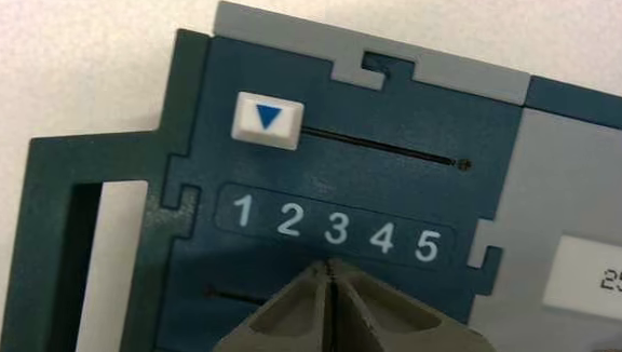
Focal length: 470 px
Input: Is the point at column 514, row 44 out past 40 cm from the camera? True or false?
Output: false
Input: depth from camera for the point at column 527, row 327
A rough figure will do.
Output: Approximately 16 cm.
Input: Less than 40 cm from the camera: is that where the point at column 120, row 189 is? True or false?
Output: true
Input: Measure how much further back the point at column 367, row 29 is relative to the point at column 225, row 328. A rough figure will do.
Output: 9 cm behind.
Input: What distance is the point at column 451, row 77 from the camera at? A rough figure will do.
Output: Looks like 15 cm.
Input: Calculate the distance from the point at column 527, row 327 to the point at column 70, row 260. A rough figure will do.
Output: 15 cm
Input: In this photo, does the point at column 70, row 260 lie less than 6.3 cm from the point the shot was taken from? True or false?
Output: false
